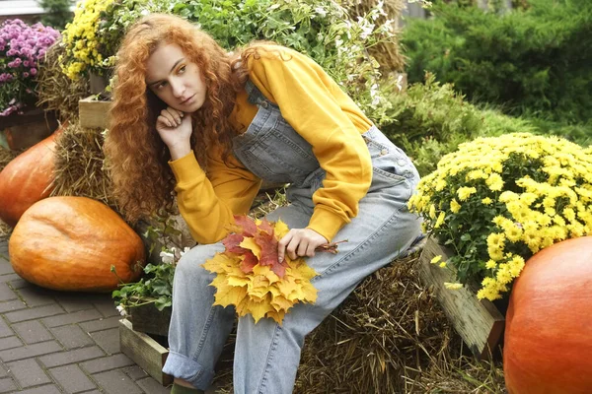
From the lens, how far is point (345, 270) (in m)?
2.73

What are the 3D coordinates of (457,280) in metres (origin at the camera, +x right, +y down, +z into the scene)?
(0.51, 0.26, 2.57)

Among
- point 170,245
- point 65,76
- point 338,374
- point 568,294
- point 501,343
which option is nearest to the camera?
point 568,294

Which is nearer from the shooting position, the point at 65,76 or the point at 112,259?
the point at 112,259

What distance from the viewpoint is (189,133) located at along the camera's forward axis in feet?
9.43

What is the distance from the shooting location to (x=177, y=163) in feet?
9.42

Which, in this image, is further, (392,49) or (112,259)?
(392,49)

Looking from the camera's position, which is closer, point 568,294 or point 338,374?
point 568,294

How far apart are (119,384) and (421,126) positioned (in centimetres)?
223

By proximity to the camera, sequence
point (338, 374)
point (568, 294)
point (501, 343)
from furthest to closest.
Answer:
1. point (338, 374)
2. point (501, 343)
3. point (568, 294)

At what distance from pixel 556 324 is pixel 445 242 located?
2.01ft

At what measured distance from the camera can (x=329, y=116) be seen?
2.69 meters

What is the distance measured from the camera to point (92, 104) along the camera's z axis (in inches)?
170

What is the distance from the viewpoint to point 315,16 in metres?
3.77

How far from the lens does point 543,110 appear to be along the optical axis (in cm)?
621

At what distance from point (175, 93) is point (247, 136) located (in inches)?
12.9

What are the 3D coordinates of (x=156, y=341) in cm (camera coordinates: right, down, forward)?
(-60, 62, 350)

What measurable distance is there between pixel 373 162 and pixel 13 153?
3.38 m

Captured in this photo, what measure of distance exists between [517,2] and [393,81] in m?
4.91

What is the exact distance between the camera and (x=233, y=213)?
3074mm

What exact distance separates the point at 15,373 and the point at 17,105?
2365 mm

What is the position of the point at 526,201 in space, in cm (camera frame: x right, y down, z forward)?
(67, 1, 235)

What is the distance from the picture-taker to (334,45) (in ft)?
12.6
